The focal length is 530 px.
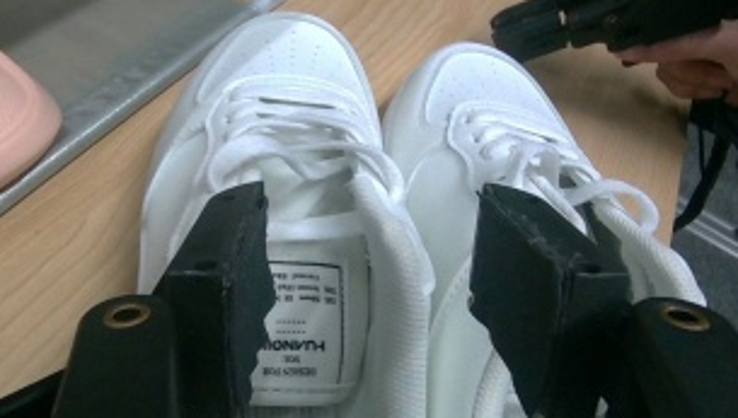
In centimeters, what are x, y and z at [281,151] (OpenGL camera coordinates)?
(-2.5, 1.6, -14.8)

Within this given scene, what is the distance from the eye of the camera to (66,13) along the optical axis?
0.958ft

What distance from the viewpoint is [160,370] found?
0.059m

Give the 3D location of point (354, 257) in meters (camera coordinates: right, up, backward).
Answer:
(-0.005, -0.016, -0.174)

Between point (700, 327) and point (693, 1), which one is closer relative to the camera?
point (700, 327)

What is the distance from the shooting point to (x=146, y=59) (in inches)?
11.22

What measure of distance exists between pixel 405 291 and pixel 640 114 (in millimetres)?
319

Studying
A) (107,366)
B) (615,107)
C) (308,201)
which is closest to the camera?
(107,366)

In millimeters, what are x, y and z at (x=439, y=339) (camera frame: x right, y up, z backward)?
(20, -38, -154)

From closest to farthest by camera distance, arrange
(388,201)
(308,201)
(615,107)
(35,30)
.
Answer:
1. (388,201)
2. (308,201)
3. (35,30)
4. (615,107)

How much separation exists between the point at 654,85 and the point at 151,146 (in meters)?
0.361

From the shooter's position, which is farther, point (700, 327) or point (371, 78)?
point (371, 78)

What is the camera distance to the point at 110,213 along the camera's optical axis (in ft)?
0.756

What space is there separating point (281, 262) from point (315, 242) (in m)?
0.013

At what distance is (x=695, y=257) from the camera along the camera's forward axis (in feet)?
3.719

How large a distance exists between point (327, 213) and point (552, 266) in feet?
0.339

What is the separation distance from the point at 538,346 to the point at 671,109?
0.382 meters

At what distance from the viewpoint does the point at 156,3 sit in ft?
1.037

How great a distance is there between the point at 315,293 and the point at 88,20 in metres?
0.236

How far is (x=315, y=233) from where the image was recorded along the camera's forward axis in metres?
0.166

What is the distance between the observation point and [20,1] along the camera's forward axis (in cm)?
28.7

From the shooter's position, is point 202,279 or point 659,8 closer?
point 202,279

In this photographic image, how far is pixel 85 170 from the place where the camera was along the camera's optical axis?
9.45 inches
